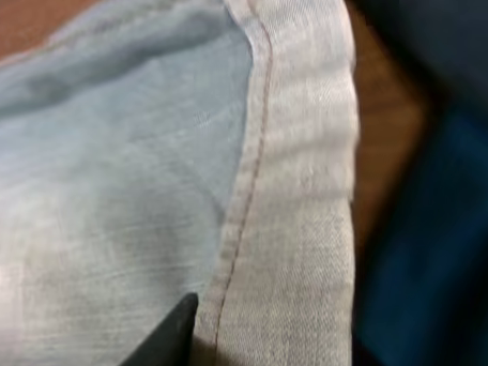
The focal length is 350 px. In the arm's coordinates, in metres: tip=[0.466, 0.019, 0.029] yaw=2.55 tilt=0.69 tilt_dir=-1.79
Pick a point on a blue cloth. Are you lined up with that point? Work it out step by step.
Blue cloth: pixel (482, 295)
Spot straight below the gripper: (284, 297)
Offset right in the image ≈ 0.061 m
Offset up in the image ≈ 0.002 m
Image right, in the arm's axes = (cos(yaw), sin(yaw)) = (cos(2.55), sin(2.55)) = (-0.830, 0.558)
Image up, in the arm's axes = (-sin(yaw), cos(yaw)) = (-0.558, -0.830)
Move = offset right × image right + offset up × image up = 0.061 × (-0.830, 0.558) + 0.002 × (-0.558, -0.830) = (-0.052, 0.032) m
Target = tip + move = (0.466, 0.019) + (-0.052, 0.032) = (0.414, 0.051) m
Distance to move = √((-0.052)² + 0.032²) = 0.061 m
Lined up (within 0.02 m)? 0.061 ≥ 0.02, so no
